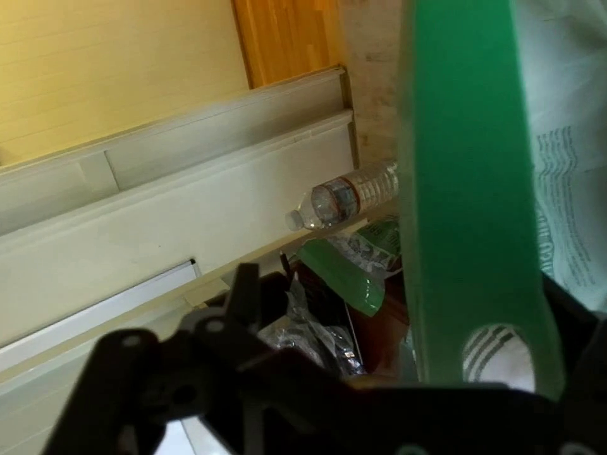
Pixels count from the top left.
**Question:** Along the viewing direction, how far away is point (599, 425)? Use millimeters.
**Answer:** 76 mm

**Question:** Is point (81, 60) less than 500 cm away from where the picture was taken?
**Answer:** Yes

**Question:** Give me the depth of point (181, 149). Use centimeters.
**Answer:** 188.0 cm

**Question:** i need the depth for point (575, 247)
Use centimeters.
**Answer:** 31.4 cm

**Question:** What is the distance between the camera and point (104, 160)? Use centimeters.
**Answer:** 170.7 cm

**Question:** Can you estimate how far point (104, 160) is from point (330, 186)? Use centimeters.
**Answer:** 132.0 cm

